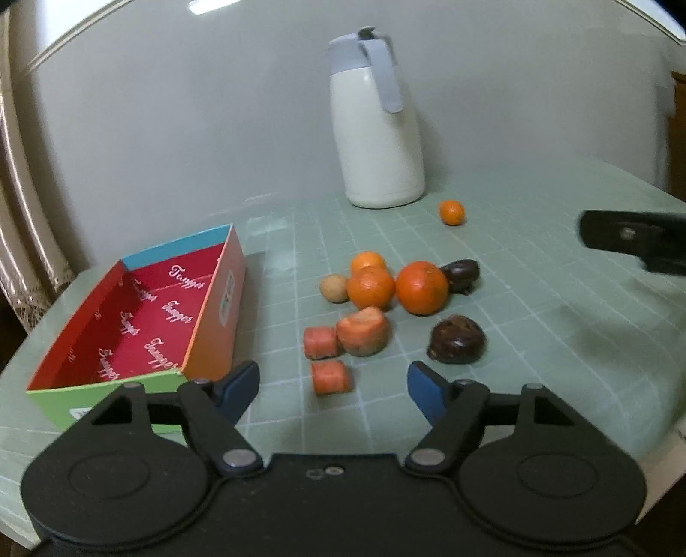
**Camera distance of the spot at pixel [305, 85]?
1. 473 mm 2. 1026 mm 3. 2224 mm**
1

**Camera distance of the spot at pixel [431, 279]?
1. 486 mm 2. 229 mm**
2

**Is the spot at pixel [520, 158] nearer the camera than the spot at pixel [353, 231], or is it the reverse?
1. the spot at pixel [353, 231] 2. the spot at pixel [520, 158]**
1

